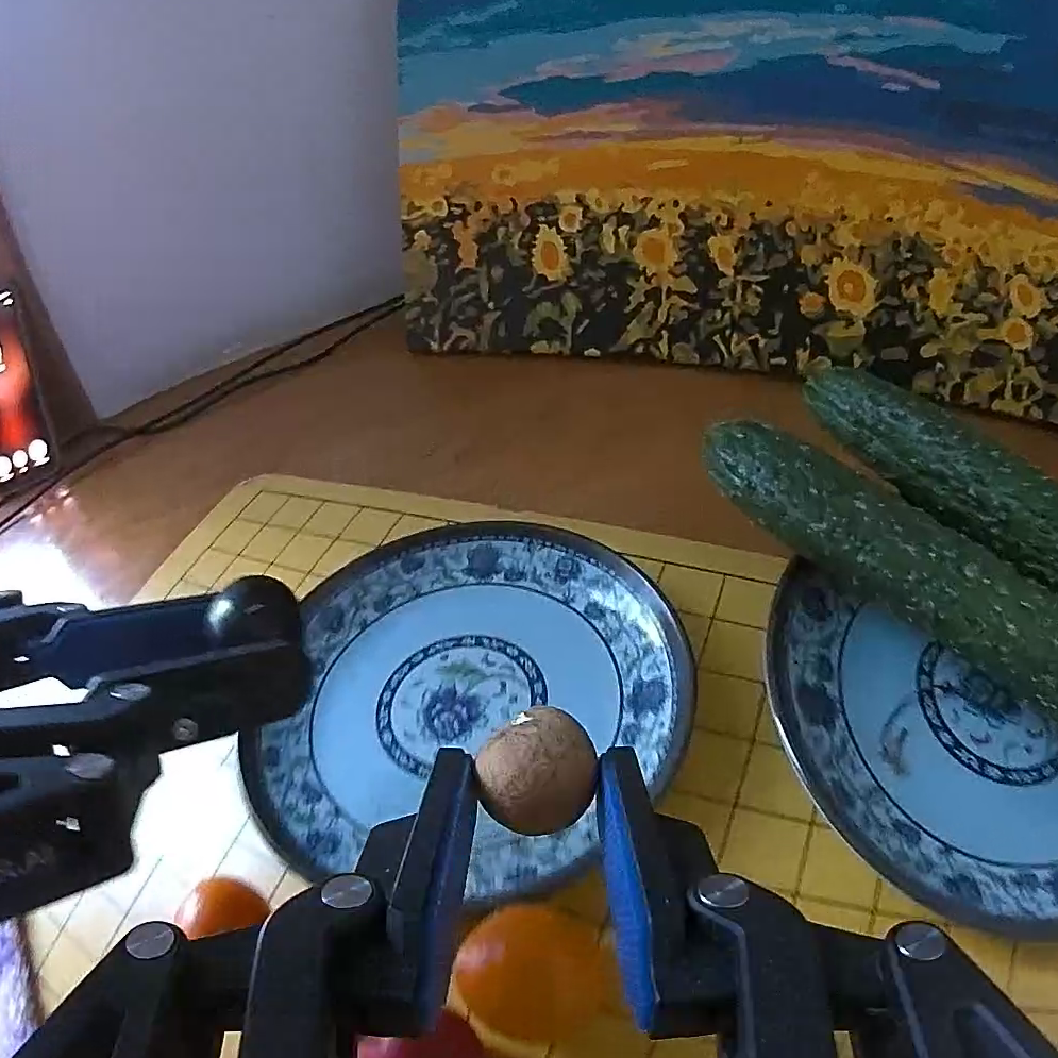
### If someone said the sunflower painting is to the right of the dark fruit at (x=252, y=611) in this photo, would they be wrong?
no

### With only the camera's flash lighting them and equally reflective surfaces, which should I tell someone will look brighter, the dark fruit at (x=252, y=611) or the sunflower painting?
the dark fruit

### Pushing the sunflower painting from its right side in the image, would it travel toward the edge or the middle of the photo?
the middle

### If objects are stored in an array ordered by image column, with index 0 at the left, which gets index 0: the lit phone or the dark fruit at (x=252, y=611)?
the lit phone

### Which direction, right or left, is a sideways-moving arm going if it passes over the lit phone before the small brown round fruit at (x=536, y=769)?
right

